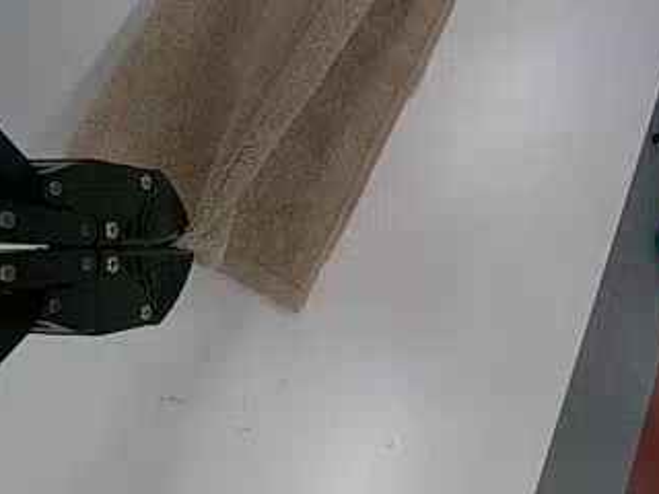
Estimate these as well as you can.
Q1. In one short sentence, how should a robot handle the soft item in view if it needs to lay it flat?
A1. Grip it by a corner or edge and pull gently so that the folds smooth out.

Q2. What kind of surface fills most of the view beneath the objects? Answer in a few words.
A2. A smooth white tabletop with faint marks

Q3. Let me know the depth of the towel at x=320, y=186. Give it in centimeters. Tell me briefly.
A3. It's 30.7 cm away.

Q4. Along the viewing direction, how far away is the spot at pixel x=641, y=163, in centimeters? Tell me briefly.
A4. I'd say 173.8 cm.

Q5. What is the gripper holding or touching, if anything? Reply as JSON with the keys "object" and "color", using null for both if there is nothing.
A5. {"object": "towel", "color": "brown"}

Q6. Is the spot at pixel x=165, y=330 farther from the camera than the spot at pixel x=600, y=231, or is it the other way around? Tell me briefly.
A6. The spot at pixel x=600, y=231, it's more distant.

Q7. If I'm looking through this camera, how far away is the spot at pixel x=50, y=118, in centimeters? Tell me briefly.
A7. I'd say 24.8 cm.

